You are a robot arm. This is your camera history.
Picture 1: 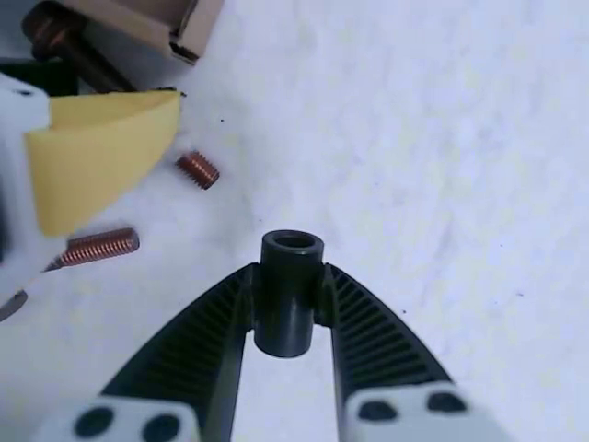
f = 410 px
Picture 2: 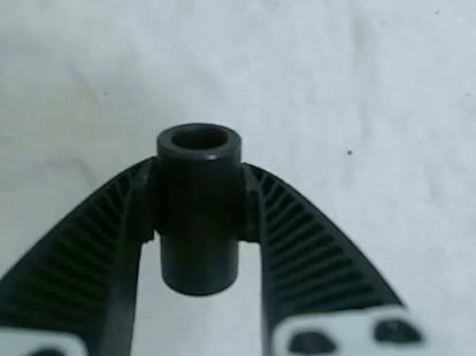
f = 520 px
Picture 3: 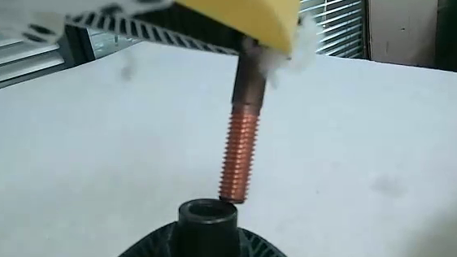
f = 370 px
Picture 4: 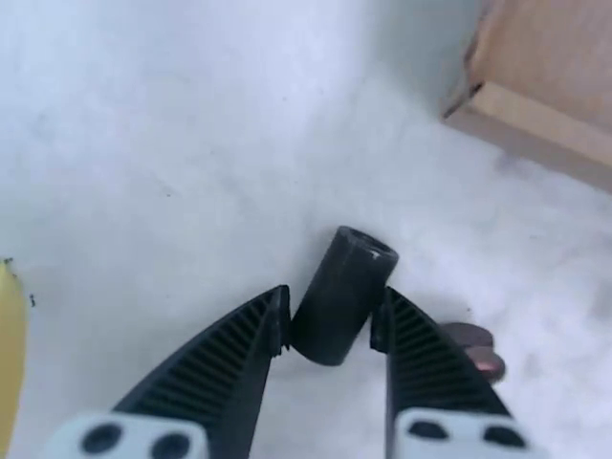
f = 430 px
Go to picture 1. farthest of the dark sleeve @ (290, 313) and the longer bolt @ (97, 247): The longer bolt.
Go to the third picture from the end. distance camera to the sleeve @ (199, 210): 4.6 in.
